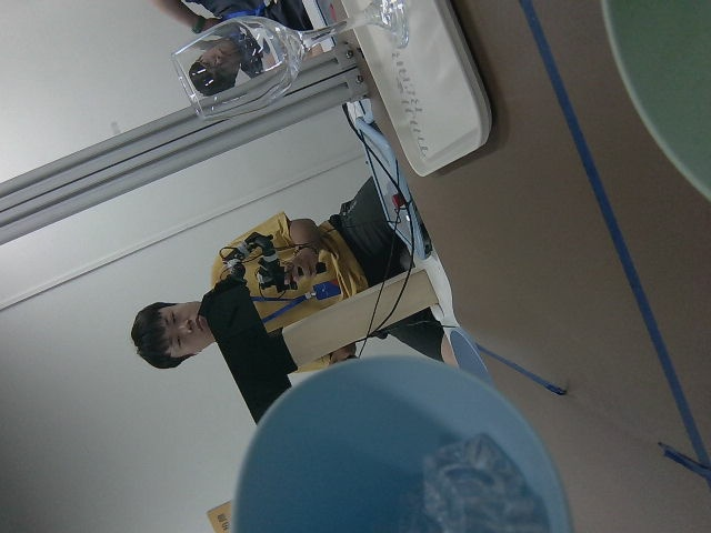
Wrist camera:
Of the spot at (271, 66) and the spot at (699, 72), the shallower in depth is the spot at (699, 72).
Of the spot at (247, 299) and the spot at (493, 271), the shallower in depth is the spot at (493, 271).
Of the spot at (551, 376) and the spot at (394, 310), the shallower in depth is the spot at (551, 376).
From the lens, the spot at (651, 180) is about 24.7 centimetres away.
